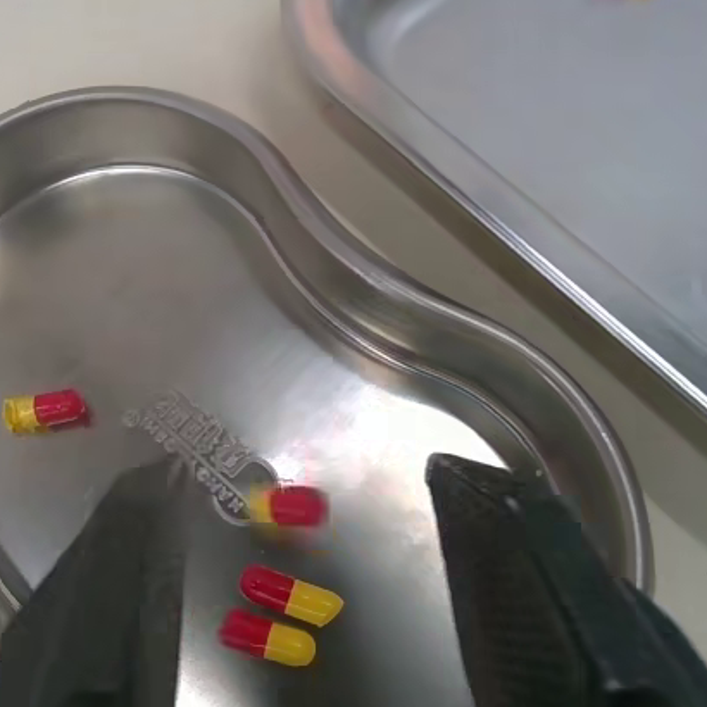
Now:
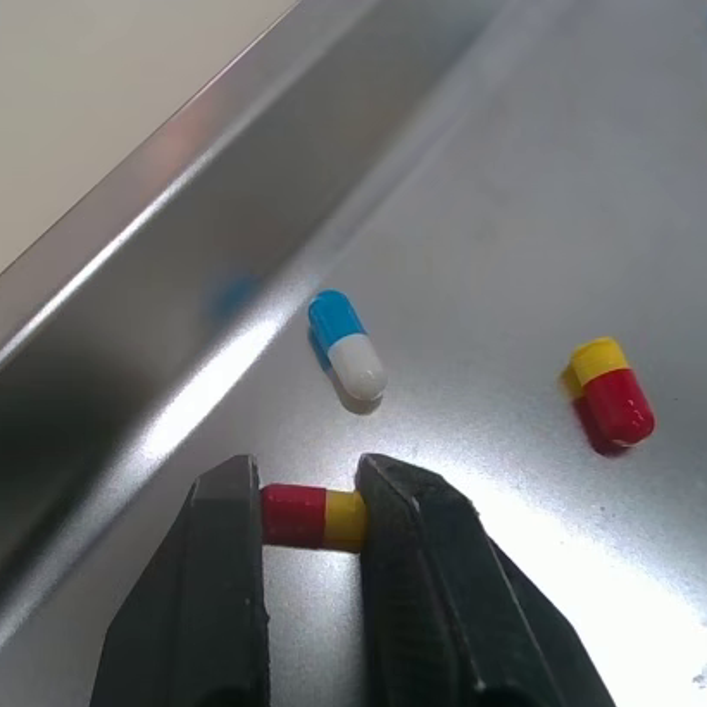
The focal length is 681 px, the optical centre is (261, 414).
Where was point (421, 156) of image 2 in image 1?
out of view
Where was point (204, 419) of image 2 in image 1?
out of view
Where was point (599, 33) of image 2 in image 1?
out of view
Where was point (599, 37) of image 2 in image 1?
out of view
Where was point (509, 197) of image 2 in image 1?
out of view
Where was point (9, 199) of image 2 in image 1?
out of view
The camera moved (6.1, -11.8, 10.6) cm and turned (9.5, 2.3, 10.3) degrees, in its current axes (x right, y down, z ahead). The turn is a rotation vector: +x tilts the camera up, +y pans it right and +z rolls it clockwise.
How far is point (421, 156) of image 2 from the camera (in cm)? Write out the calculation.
Match in image 1: out of view, so can't triangulate
Depth ≈ 13.9 cm
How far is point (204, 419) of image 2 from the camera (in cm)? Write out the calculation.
Match in image 1: out of view, so can't triangulate
Depth ≈ 11.3 cm
